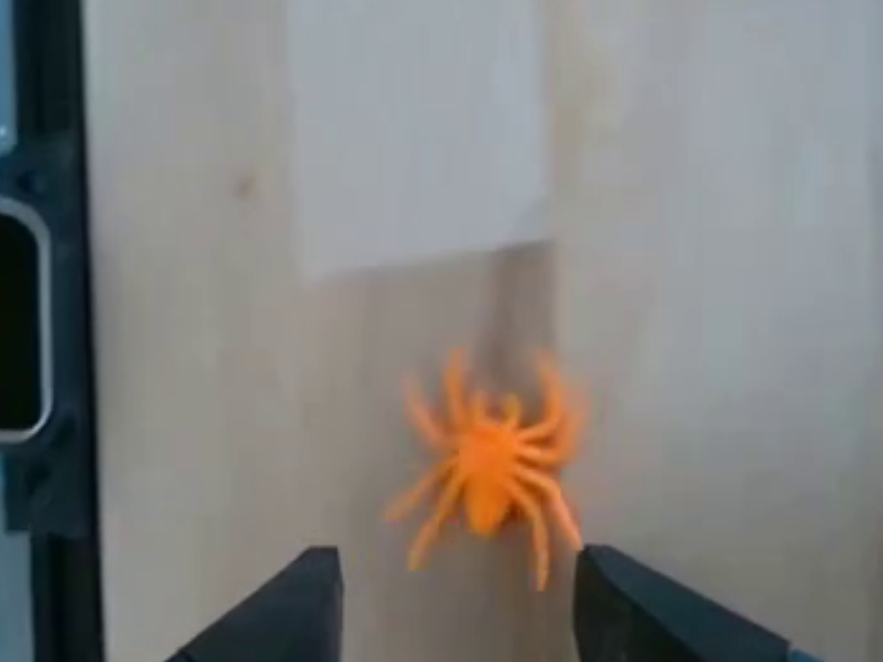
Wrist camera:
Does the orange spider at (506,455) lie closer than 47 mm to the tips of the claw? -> Yes.
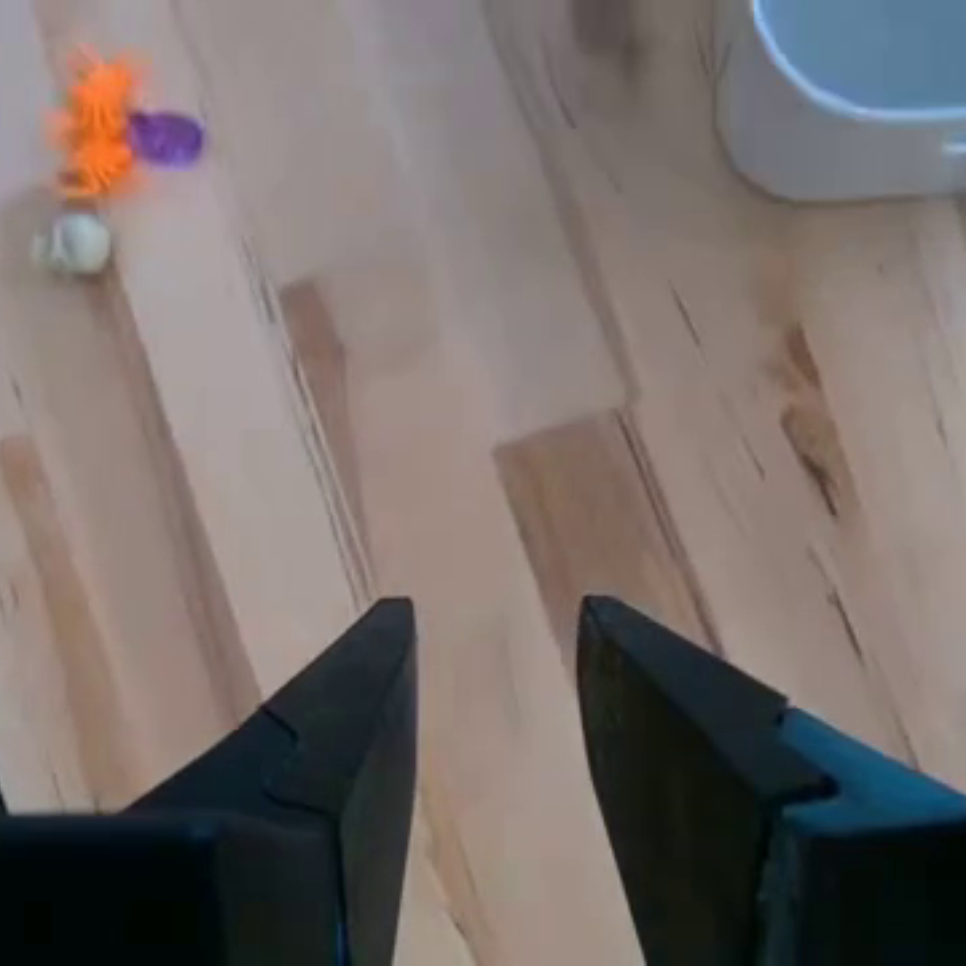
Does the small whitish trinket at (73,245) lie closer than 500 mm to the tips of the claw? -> Yes.
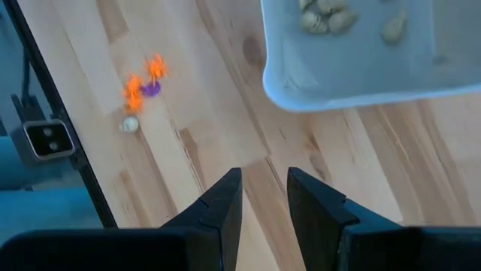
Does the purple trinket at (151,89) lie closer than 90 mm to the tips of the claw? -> No.
